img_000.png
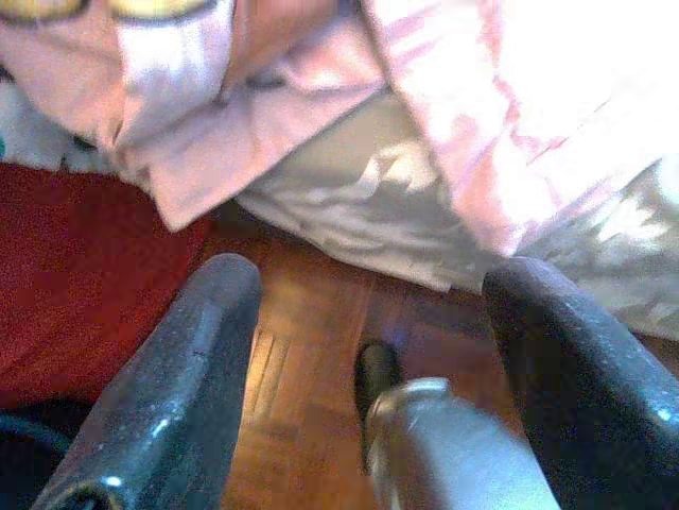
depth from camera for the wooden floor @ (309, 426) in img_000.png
0.641 meters
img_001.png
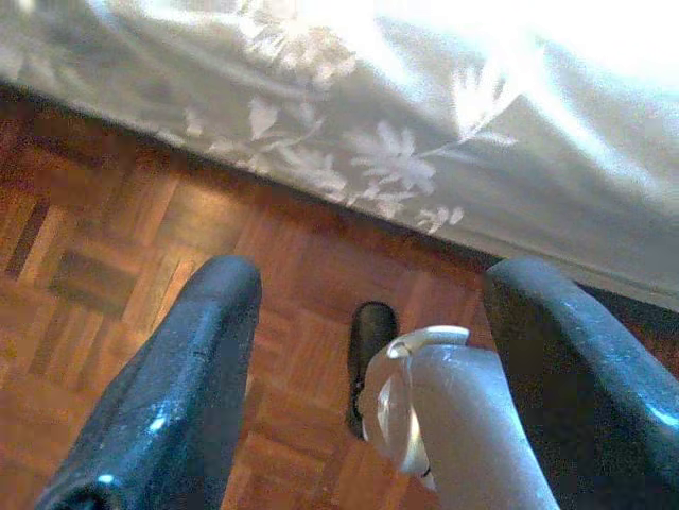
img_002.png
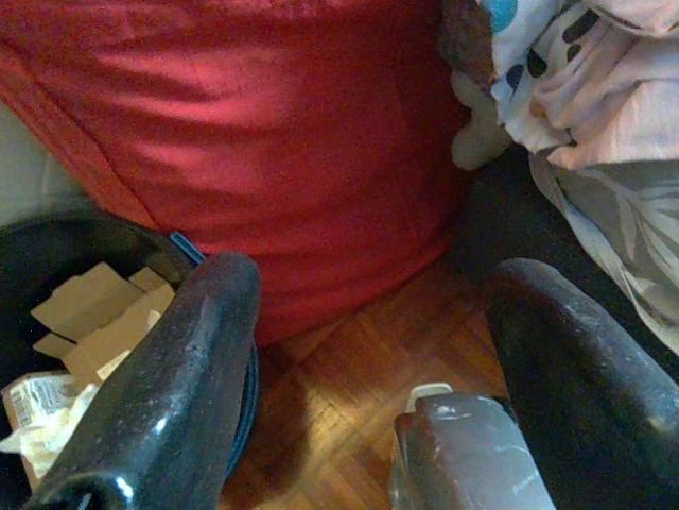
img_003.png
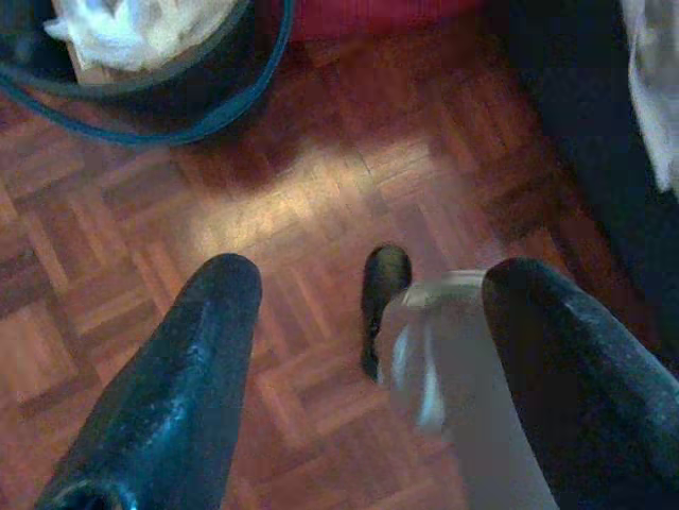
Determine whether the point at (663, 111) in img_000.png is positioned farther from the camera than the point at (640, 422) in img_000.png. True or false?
True
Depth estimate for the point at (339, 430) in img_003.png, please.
0.631 meters
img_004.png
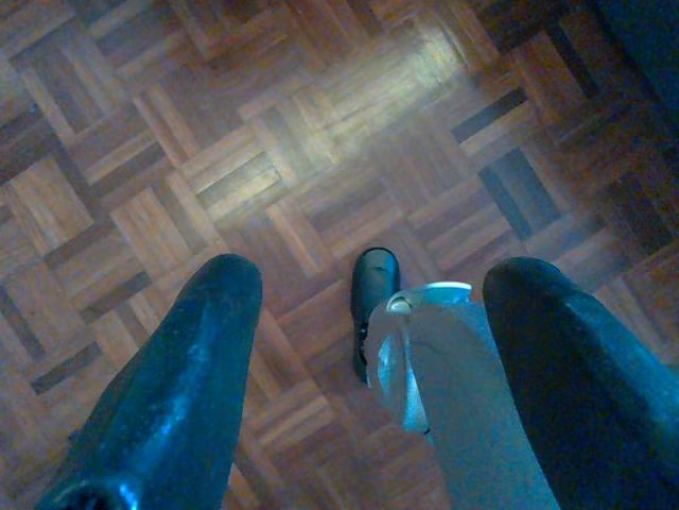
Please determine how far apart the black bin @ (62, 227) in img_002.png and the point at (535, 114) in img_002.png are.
0.438 meters
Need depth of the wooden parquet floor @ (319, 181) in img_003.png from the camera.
0.627 meters
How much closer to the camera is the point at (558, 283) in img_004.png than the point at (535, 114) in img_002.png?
0.223 meters
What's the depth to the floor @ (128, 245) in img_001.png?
0.670 meters
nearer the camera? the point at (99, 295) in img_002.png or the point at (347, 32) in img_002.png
The point at (347, 32) in img_002.png
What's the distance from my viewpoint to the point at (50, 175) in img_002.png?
0.393 meters
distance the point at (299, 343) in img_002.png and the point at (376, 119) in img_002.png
0.351 meters
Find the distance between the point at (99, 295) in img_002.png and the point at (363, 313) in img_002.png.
0.336 meters
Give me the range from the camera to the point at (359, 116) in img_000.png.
0.255 meters
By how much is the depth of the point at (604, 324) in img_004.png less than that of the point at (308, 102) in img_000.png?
0.176 meters
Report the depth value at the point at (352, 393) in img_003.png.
0.632 meters
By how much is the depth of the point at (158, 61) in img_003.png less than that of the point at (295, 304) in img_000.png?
0.160 meters
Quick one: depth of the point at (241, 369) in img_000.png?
0.086 meters
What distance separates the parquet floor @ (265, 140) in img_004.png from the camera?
0.649 meters
